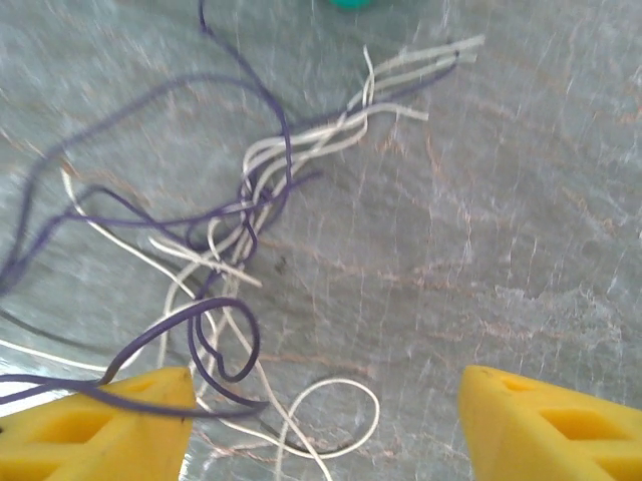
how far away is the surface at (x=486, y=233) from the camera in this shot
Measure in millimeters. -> 219 mm.
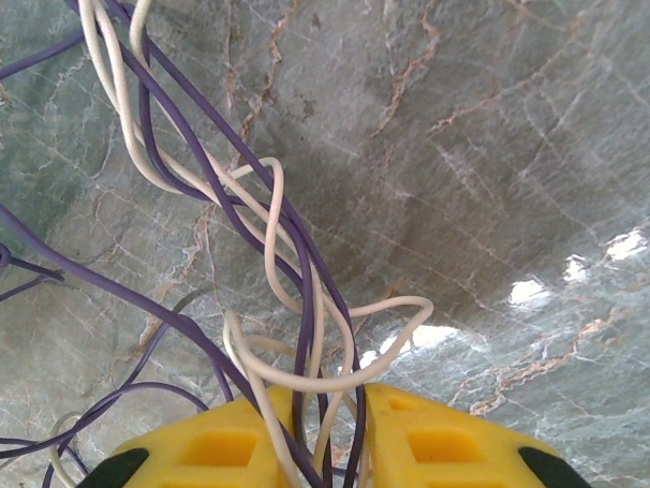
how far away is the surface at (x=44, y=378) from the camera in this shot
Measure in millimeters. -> 164 mm.
